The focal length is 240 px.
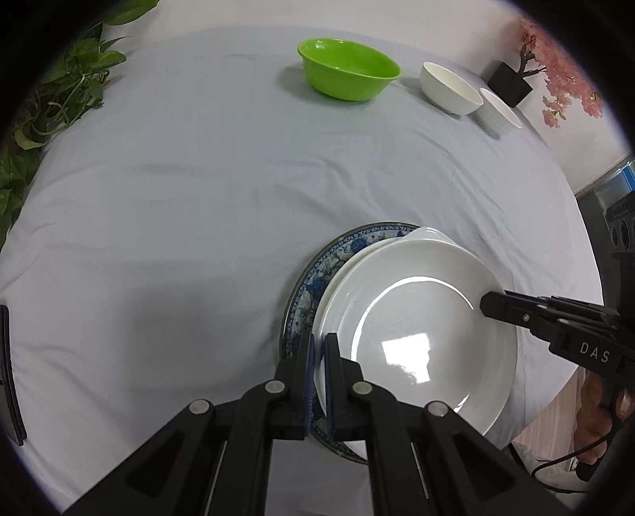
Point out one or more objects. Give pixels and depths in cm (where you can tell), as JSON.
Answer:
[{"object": "large white plate", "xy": [416, 341], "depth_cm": 14.9}, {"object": "blue-patterned plate", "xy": [337, 254], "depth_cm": 16.1}, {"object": "green bowl", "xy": [349, 73], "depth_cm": 18.0}, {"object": "pink flower pot", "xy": [512, 83]}, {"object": "grey cloth", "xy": [198, 198], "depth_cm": 16.6}]

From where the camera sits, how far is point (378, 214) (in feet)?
0.618

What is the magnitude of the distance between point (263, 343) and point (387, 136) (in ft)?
0.747

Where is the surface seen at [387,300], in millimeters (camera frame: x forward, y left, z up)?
(150, -46, -19)

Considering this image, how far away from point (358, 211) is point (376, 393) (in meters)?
0.143

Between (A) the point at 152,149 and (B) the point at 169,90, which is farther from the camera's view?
(B) the point at 169,90

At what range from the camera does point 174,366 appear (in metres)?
0.130

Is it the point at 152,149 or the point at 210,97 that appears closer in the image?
the point at 152,149

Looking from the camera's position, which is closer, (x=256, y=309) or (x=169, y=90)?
(x=256, y=309)

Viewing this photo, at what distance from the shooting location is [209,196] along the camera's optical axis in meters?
0.168

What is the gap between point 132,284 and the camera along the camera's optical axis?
0.455 feet

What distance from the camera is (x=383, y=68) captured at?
0.219m

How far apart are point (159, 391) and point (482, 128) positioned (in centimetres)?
52.0

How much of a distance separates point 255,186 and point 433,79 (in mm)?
295

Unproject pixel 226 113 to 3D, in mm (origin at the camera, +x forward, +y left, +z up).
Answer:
(197, 89, 157)

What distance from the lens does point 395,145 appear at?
219 mm

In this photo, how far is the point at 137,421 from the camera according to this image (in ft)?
0.364

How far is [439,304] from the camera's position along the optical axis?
154 millimetres
